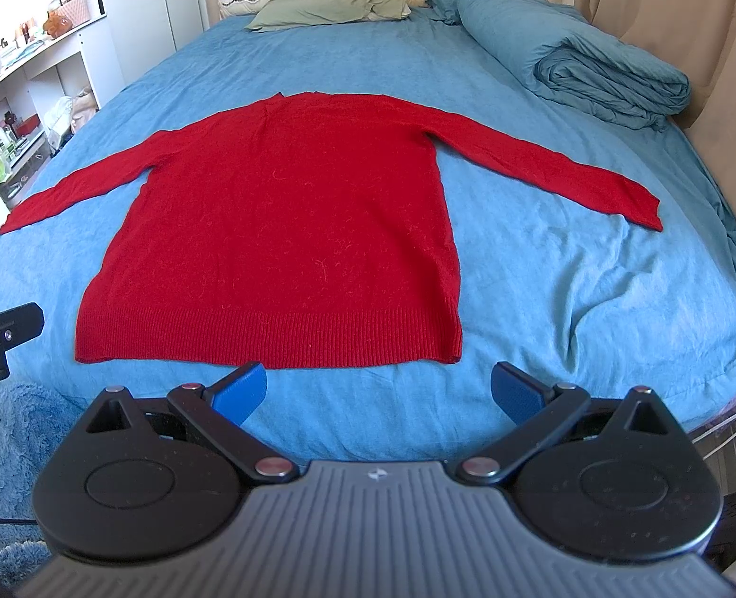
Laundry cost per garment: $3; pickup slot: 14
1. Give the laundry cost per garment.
$3
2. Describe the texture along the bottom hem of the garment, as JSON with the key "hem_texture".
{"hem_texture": "ribbed"}
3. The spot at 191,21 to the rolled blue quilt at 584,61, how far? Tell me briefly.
About 198.0 centimeters, straight-line.
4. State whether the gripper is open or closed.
Open
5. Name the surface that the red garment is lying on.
A blue-covered bed
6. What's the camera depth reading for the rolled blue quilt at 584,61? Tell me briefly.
About 52.5 centimeters from the camera.
